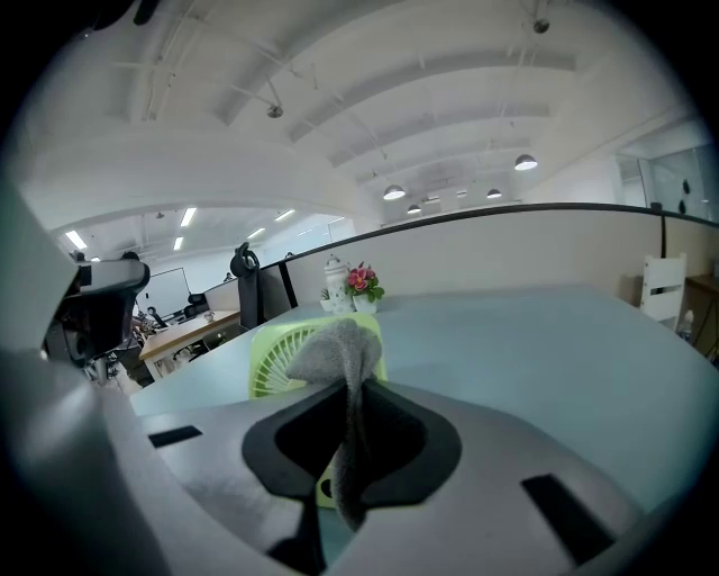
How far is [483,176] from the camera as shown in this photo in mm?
3799

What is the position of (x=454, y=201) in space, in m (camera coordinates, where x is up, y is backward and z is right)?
(2.846, -4.587, 3.020)

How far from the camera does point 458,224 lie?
1.502ft

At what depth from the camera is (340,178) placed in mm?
4162

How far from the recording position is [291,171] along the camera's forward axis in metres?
2.78

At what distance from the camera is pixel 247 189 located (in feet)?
6.88

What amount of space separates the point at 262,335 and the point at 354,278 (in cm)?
31.9

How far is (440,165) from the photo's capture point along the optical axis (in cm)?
421.8

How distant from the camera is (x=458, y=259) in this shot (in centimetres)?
48.5

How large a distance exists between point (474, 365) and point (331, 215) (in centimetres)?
457.8

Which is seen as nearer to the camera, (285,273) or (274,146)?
(285,273)

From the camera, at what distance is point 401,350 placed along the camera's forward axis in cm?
29.2

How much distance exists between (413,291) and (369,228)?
5.72m

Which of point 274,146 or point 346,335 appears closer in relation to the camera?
point 346,335

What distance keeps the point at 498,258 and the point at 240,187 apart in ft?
10.07

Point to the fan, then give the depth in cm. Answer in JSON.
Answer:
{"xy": [273, 361], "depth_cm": 13.9}

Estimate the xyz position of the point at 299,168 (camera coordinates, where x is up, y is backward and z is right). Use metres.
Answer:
(2.552, -2.936, -1.239)

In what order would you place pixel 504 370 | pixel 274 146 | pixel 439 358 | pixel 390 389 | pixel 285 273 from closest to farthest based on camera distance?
pixel 390 389, pixel 504 370, pixel 439 358, pixel 285 273, pixel 274 146
